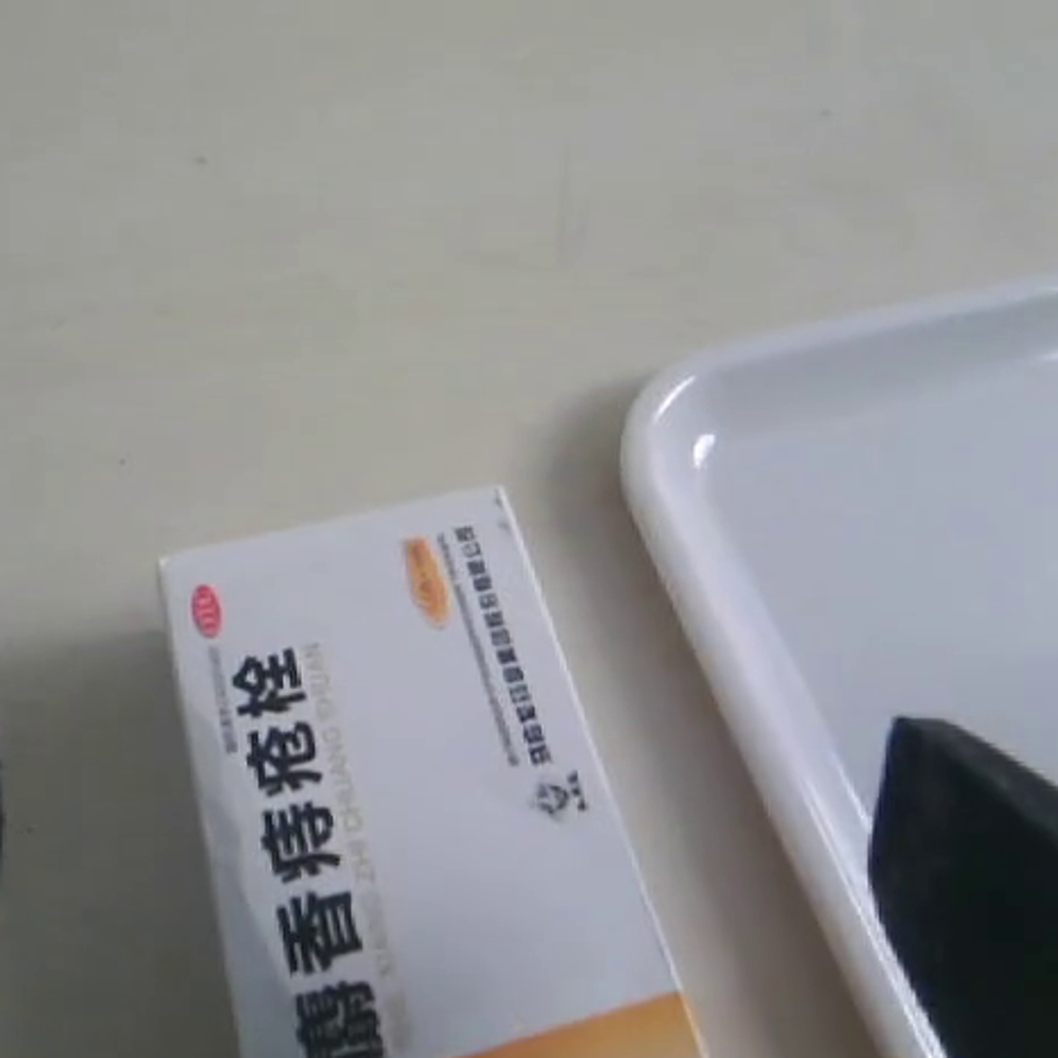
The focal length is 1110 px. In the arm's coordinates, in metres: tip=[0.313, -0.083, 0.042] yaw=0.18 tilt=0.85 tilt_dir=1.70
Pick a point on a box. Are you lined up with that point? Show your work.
Box: at (399, 818)
Spot straight below the gripper: (439, 839)
Error right in the image ≈ -0.006 m
Error up in the image ≈ 0.003 m
Image right, in the arm's axes = (cos(yaw), sin(yaw)) = (cos(0.18), sin(0.18)) = (0.984, 0.179)
Image up, in the arm's axes = (-sin(yaw), cos(yaw)) = (-0.179, 0.984)
Move = error right · image right + error up · image up = -0.006 · (0.984, 0.179) + 0.003 · (-0.179, 0.984) = (-0.006, 0.002) m
Goal = tip + move = (0.313, -0.083) + (-0.006, 0.002) = (0.307, -0.081) m
Length of the move = √((-0.006)² + 0.002²) = 0.006 m
Lined up (within 0.02 m)? 0.006 < 0.02, so yes
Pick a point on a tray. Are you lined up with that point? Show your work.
Tray: at (714, 522)
Spot straight below the gripper: (439, 839)
Error right in the image ≈ 0.058 m
Error up in the image ≈ 0.073 m
Image right, in the arm's axes = (cos(yaw), sin(yaw)) = (cos(0.18), sin(0.18)) = (0.984, 0.179)
Image up, in the arm's axes = (-sin(yaw), cos(yaw)) = (-0.179, 0.984)
Move = error right · image right + error up · image up = 0.058 · (0.984, 0.179) + 0.073 · (-0.179, 0.984) = (0.044, 0.082) m
Goal = tip + move = (0.313, -0.083) + (0.044, 0.082) = (0.357, -0.001) m
Length of the move = √(0.044² + 0.082²) = 0.093 m
Lined up (within 0.02 m)? 0.093 ≥ 0.02, so no
